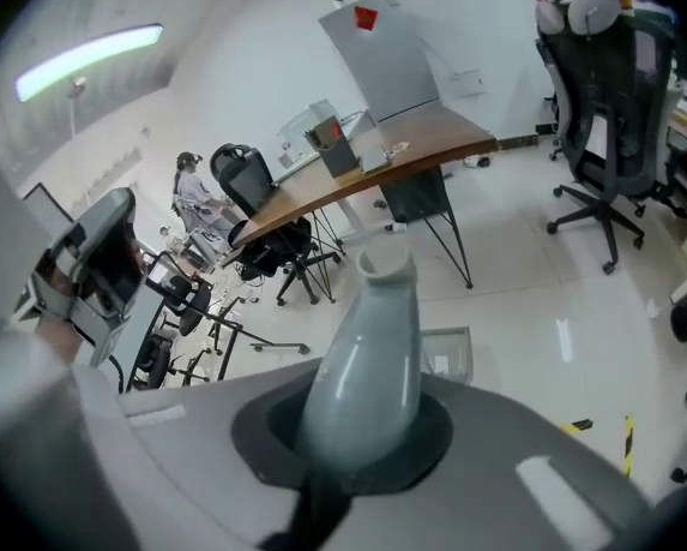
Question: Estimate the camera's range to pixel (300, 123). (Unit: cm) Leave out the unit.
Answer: 100.0

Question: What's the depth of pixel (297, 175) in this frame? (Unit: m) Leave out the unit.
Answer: 0.880

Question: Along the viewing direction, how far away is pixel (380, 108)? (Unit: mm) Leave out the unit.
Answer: 992

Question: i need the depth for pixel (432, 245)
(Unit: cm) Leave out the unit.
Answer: 111.3

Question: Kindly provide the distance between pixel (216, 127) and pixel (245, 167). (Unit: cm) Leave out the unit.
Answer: 185.9

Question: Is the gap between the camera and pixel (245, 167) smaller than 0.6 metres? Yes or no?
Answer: no

